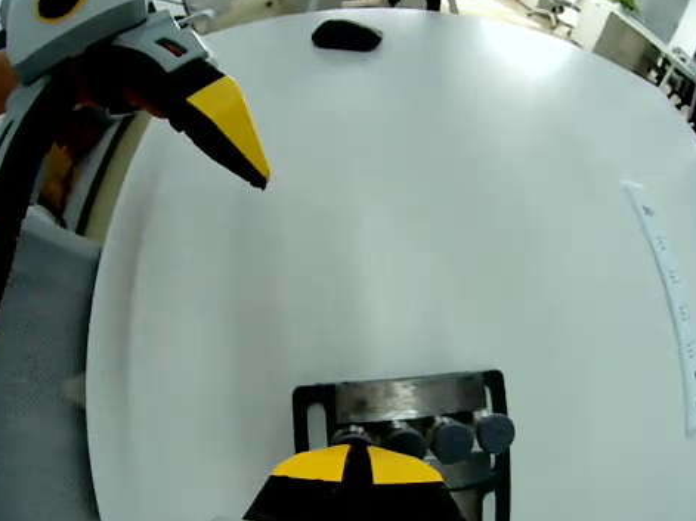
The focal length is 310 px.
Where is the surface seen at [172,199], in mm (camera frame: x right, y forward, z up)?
(-163, 258, 61)

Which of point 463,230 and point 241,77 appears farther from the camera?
point 241,77

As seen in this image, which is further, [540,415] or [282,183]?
[282,183]

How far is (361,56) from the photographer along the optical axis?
34.9 cm

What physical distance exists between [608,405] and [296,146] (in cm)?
35.1

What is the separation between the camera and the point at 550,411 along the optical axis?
0.170m

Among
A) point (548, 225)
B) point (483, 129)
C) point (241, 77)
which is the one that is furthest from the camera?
point (241, 77)

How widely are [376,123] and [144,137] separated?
0.278 m

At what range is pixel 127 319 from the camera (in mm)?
209

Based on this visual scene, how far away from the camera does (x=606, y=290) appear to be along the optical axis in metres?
0.207

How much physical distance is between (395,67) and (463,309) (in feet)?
1.008

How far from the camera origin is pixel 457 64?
34.5 centimetres

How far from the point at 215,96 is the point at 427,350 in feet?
0.607

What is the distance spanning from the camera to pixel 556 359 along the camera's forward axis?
0.610 ft

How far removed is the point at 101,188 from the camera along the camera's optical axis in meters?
1.245

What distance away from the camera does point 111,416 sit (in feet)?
0.572

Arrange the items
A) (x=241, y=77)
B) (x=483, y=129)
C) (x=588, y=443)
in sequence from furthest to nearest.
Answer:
1. (x=241, y=77)
2. (x=483, y=129)
3. (x=588, y=443)

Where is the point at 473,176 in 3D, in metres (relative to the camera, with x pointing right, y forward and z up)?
(0.110, 0.255, 0.077)

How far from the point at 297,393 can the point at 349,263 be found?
9.6 cm

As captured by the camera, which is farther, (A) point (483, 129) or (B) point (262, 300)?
(A) point (483, 129)

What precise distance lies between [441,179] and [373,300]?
123 millimetres

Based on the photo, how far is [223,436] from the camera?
172 millimetres

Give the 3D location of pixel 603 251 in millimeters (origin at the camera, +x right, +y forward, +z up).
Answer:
(239, 223, 17)
